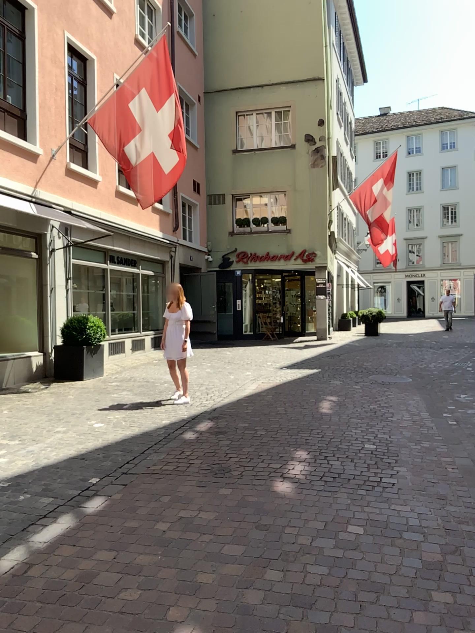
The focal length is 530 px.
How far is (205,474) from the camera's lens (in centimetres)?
418

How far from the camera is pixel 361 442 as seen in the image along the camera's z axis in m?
4.91

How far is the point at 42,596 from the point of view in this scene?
2.51m

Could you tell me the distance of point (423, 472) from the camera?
421 cm

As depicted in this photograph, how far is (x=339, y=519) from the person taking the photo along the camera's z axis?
10.9 ft

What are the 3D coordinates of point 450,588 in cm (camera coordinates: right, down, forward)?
(102, 132, 256)

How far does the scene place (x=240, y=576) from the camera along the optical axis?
2.66 metres

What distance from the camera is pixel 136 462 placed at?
15.2 feet

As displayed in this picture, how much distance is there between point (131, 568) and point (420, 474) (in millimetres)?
2425

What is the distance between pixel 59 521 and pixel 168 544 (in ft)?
2.73

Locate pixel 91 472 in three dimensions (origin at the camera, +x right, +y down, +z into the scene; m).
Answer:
(-1.22, 1.31, 4.41)

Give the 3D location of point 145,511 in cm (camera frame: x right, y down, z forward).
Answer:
(-61, 131, 352)

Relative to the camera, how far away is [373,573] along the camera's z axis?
2.68 meters

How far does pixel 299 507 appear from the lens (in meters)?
3.51
